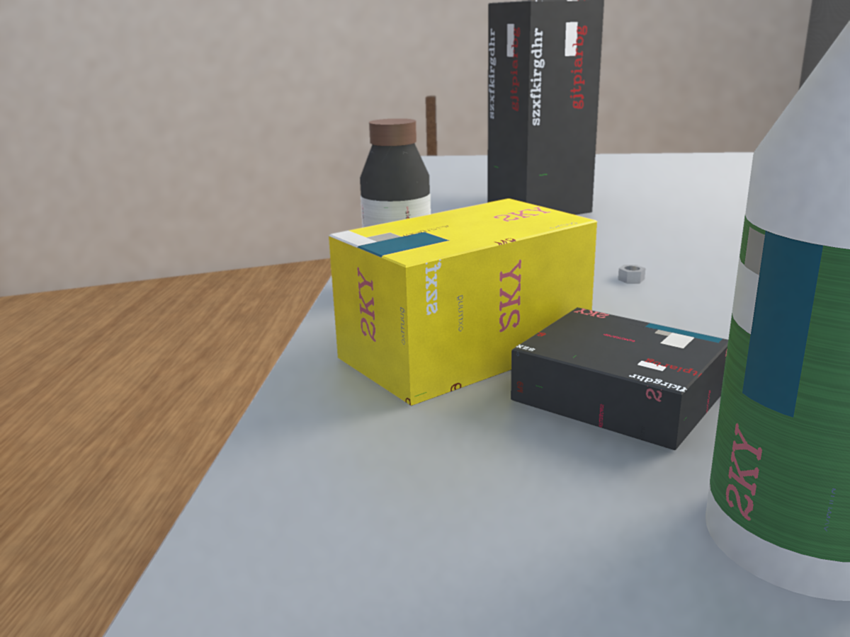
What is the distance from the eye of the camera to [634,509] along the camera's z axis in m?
0.29

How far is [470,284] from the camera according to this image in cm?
36.7

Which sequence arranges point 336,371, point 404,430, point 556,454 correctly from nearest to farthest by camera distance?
point 556,454 < point 404,430 < point 336,371

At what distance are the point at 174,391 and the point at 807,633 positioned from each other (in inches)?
81.63

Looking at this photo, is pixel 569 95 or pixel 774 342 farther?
pixel 569 95

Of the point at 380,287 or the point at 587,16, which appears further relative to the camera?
the point at 587,16

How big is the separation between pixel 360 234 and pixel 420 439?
0.12 meters

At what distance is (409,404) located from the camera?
14.46 inches

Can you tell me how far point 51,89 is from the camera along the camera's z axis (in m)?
2.74

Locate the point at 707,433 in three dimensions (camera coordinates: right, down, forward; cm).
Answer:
(12.6, 5.1, 33.7)

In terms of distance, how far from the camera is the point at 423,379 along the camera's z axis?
367mm

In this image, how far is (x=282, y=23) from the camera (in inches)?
114.47

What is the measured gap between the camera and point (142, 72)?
2.81m

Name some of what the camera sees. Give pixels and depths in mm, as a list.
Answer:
- box (544,102): 657 mm

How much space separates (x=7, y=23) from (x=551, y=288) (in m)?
2.88

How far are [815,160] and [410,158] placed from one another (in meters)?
0.30

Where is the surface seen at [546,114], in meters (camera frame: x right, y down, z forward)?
(0.106, -0.178, 0.661)

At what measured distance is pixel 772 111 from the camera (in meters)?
3.75
